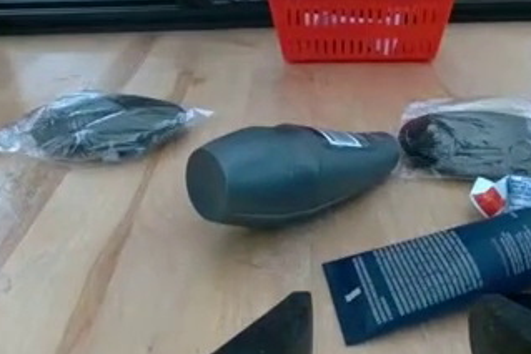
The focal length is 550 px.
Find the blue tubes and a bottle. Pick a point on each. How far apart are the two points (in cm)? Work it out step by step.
Blue tubes: at (468, 268), depth ≈ 20.3 cm
Bottle: at (285, 172), depth ≈ 23.2 cm
Gap in the image plane ≈ 8.1 cm
Depth gap = 23.2 − 20.3 = 2.9 cm
Distance = √(gap in the image plane² + depth gap²) = √(8.1² + 2.9²) = 8.6 cm
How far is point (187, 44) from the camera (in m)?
0.510
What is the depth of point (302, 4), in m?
0.421
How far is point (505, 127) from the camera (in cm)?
31.5
